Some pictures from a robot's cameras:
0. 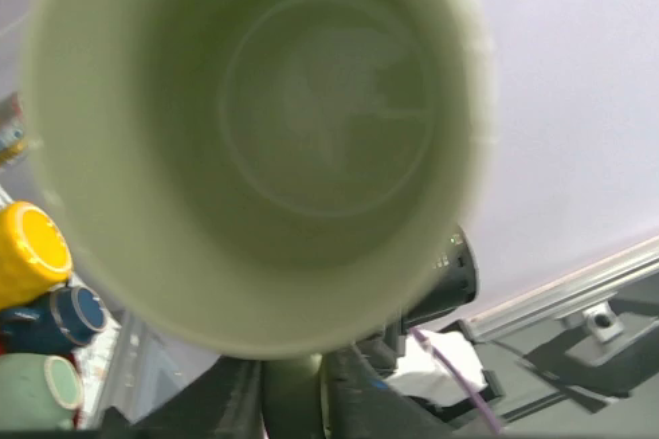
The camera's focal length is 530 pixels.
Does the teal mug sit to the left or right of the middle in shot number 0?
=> left
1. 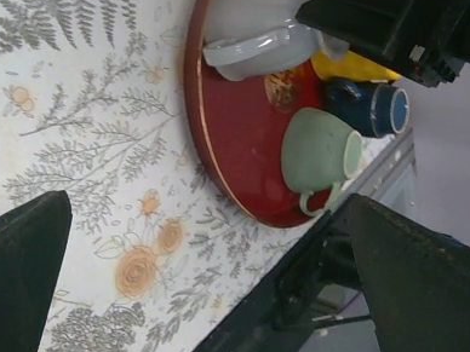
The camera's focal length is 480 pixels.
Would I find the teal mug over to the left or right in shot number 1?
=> right
